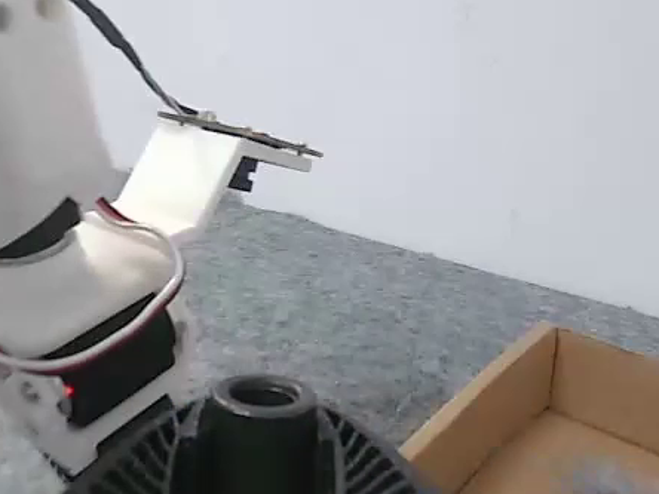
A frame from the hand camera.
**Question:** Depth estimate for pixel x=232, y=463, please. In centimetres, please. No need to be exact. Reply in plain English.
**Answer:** From where the picture was taken, pixel x=232, y=463 is about 10 cm away.

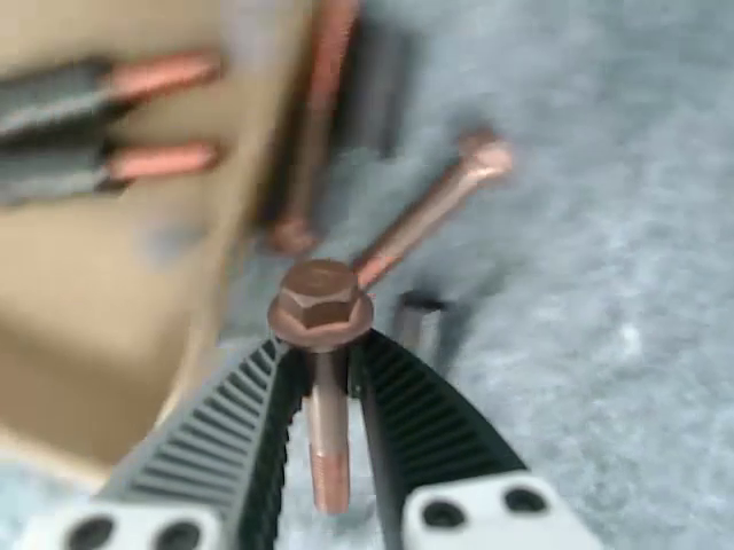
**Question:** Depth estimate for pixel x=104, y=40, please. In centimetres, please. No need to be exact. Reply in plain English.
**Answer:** From where the picture was taken, pixel x=104, y=40 is about 16 cm away.

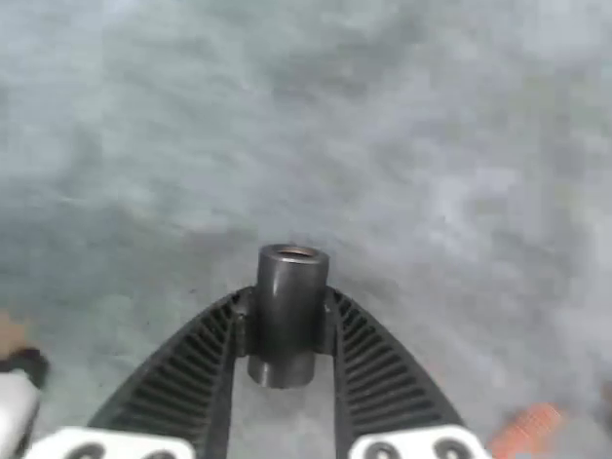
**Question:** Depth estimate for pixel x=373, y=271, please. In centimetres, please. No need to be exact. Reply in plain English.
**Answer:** From where the picture was taken, pixel x=373, y=271 is about 13 cm away.

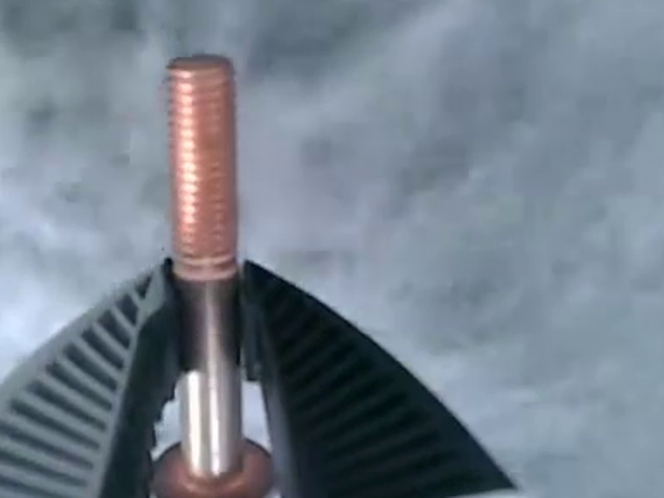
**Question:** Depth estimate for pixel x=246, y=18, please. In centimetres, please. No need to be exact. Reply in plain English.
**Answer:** From where the picture was taken, pixel x=246, y=18 is about 12 cm away.

